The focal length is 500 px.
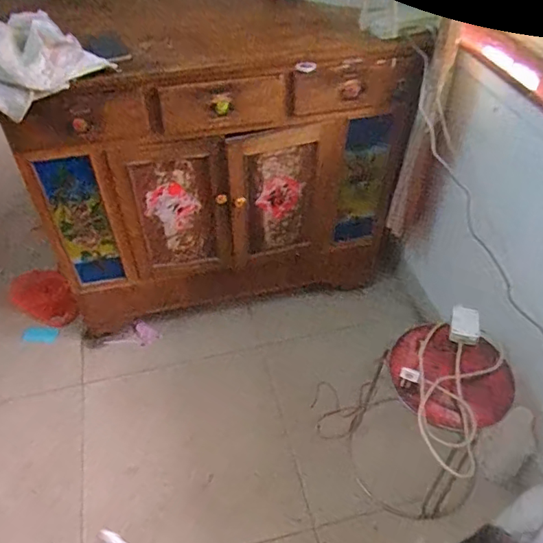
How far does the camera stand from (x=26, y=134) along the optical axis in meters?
1.158

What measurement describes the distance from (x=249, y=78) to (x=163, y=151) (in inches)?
11.29

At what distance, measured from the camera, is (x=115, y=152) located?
1.266 m

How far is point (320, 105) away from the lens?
1.304m

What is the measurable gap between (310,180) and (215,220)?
0.309 m

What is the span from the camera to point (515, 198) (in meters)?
1.240

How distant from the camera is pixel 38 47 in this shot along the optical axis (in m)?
1.055

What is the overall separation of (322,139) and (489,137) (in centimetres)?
42.3

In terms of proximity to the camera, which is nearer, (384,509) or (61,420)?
(384,509)

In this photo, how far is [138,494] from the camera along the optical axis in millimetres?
1450

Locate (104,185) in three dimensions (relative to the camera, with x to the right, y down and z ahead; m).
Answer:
(-0.453, -0.232, 1.336)

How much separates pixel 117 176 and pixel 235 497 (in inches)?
36.99

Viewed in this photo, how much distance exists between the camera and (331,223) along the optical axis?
1627 mm

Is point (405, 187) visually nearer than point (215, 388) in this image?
Yes

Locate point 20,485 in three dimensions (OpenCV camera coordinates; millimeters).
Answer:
(-723, 618, 1421)

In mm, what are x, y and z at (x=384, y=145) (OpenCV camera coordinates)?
(325, -363, 1445)

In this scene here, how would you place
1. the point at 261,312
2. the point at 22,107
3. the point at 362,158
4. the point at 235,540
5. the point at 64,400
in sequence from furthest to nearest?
1. the point at 261,312
2. the point at 64,400
3. the point at 362,158
4. the point at 235,540
5. the point at 22,107

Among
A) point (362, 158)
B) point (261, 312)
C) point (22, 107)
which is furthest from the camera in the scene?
point (261, 312)

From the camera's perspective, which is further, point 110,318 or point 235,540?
point 110,318

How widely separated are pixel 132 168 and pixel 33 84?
31.9cm

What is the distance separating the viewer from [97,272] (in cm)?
158.5

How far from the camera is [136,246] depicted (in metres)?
1.533

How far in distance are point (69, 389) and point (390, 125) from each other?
1325mm
